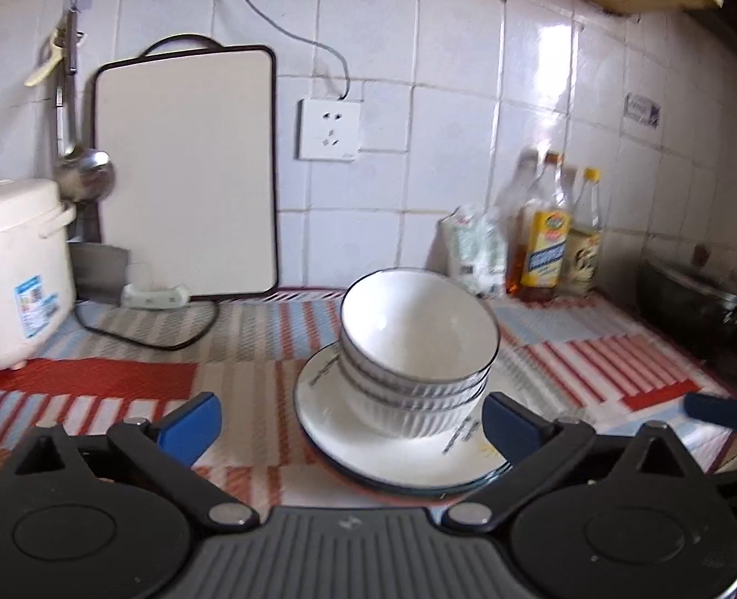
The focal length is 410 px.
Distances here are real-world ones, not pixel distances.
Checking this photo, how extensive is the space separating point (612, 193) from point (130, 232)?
87.7 cm

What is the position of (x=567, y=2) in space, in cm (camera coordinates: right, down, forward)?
(37.1, -53.8, 52.8)

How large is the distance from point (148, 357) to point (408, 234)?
0.433 metres

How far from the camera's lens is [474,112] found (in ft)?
1.943

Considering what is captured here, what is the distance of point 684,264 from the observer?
0.630 metres

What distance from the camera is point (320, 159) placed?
57.1cm

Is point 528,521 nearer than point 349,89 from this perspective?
Yes

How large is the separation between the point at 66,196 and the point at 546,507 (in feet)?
2.006

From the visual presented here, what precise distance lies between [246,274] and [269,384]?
0.215 meters

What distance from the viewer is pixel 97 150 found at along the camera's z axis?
0.463 m

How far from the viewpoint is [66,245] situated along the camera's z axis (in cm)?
46.2

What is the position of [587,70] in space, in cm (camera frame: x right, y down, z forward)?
(41.4, -42.3, 59.2)

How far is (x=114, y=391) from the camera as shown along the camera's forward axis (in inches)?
14.36

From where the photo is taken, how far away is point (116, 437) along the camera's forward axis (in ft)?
0.253

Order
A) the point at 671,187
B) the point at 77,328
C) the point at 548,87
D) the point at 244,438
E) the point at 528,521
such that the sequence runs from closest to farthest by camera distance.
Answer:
the point at 528,521
the point at 244,438
the point at 77,328
the point at 548,87
the point at 671,187

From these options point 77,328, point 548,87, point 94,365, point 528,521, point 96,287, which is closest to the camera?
point 528,521

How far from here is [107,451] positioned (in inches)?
2.98

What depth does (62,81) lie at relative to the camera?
1.317ft

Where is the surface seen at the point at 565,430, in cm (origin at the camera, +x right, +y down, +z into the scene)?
(4.8, 3.1, 8.7)

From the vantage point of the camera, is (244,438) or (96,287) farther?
(96,287)

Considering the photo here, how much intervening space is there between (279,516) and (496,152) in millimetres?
675

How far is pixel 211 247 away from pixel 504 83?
0.531 metres

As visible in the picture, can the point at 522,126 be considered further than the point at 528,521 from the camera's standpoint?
Yes
